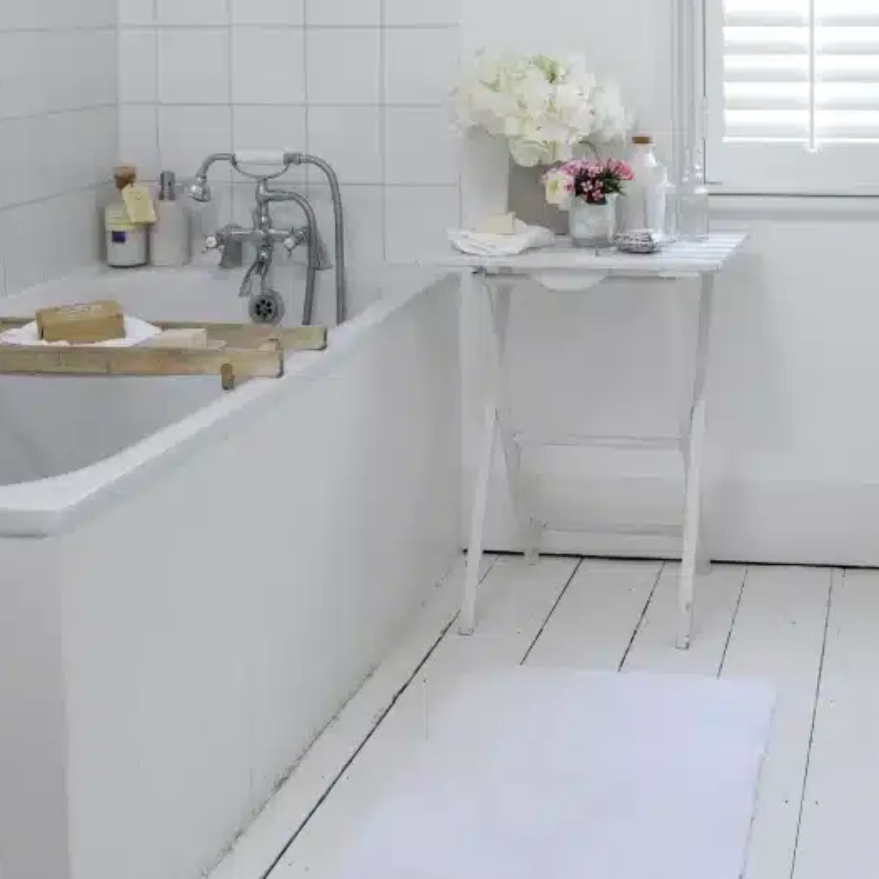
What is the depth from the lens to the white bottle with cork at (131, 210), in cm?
407.4
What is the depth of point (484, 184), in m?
4.086
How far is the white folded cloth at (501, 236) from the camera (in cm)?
372.9
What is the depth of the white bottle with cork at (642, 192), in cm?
385.9
